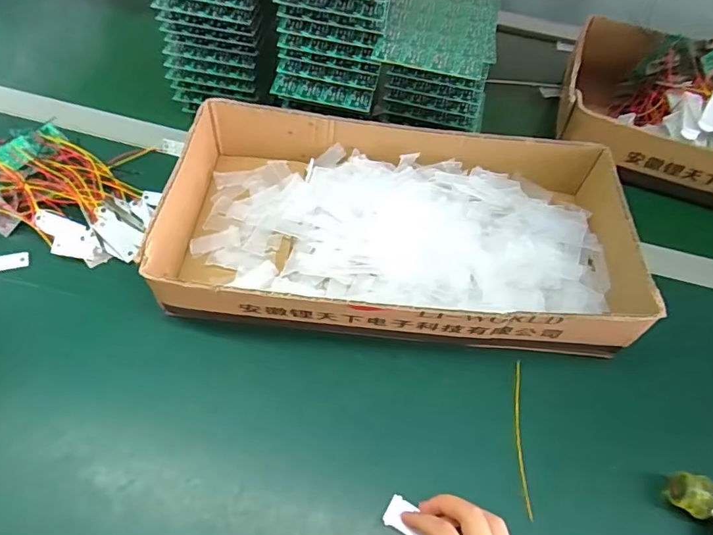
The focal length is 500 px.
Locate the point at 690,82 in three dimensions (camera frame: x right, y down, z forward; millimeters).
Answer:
(392, -217, 589)

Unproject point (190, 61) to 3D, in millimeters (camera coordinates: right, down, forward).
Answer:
(-187, -231, 568)

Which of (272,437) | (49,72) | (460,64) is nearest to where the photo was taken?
(272,437)

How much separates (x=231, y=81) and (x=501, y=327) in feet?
1.334

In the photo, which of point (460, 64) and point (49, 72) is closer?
point (460, 64)

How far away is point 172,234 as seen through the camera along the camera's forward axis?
45.2 cm

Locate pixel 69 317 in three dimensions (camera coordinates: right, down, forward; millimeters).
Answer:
(-260, 45, 459)

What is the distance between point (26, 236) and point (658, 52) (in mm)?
756

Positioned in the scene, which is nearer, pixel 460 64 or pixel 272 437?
pixel 272 437

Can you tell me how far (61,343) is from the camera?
44.8cm

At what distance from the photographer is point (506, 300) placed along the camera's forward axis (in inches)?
18.19

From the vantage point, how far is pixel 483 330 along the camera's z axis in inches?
16.73

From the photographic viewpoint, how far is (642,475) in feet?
1.441

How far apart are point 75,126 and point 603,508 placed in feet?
2.508

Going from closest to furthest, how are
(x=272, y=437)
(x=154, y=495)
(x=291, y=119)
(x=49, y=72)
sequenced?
(x=154, y=495) → (x=272, y=437) → (x=291, y=119) → (x=49, y=72)

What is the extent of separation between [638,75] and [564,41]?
188 mm

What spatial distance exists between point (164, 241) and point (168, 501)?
20.5 centimetres

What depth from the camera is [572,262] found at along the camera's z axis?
48.3 cm

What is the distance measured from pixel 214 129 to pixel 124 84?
0.673 meters

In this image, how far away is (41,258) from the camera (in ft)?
1.580

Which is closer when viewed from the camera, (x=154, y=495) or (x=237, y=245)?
(x=154, y=495)

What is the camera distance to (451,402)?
1.447 ft

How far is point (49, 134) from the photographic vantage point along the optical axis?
20.82 inches
